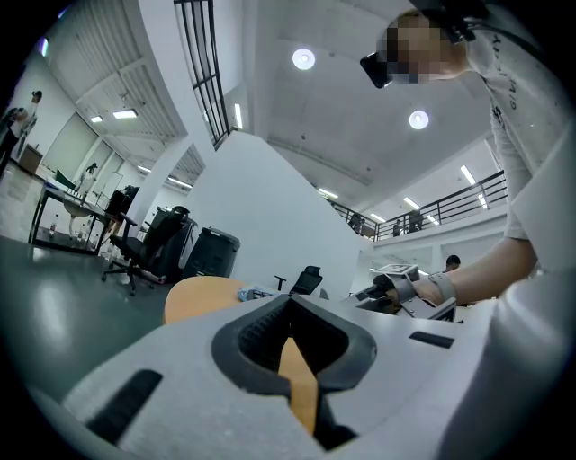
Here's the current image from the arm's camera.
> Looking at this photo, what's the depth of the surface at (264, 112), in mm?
3892 millimeters
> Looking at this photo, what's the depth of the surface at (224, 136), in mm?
2899 millimeters
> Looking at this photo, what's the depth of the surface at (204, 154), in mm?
2350 millimeters
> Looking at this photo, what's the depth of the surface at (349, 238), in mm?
3005 millimeters
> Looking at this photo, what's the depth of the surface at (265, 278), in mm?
2374 millimeters
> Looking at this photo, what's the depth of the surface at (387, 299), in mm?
184 millimeters
